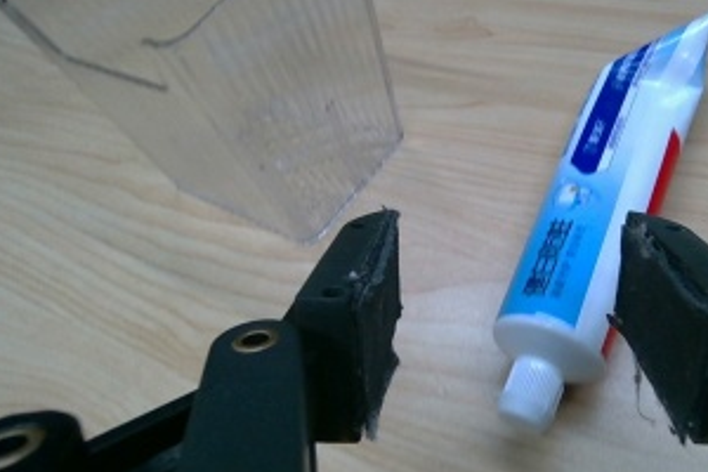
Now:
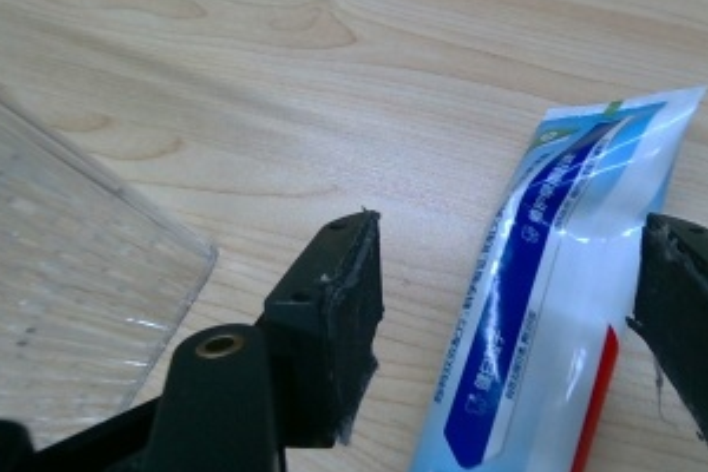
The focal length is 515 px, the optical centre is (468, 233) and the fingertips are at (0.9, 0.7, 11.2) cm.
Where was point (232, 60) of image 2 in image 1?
[411, 47]
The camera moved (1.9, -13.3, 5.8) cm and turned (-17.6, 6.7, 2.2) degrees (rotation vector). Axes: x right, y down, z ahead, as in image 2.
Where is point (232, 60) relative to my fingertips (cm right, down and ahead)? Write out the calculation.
Same point in image 1: (411, 47)
Lens distortion: small
Corrected for the turn = (411, 47) rotated by (17.6, -6.7, -2.2) degrees = (320, -165)
Parallax in y = -165 − 60 = -225 px
Pixels from centre = -165 − 233 = -398 px
Depth = (focal length × move down − pixels from centre × move ahead) / parallax = (515 × (-13.3) − (-398) × 5.8) / (-225) = (-6849.5 − (-2308.4)) / (-225) = -4541.1 / (-225) = 20.2 cm
Right of the camera = (x − centre x) × depth / focal length = (232 − 468) × 20.2 / 515 = -9.3 cm
Down from the camera = (y − centre y) × depth / focal length = (60 − 233) × 20.2 / 515 = -6.8 cm
Offset = (right, down, depth) − fingertips = (-9.3, -6.8, 20.2) − (0.9, 0.7, 11.2) = (-10.2, -7.5, 9.0) cm
Between the fingers? no
